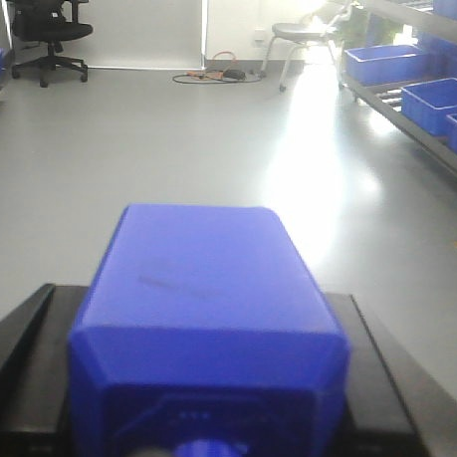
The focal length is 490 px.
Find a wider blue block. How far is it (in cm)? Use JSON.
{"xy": [206, 338], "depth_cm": 7.4}
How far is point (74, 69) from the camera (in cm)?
392.7
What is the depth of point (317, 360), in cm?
7.2
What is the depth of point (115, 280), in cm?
8.8
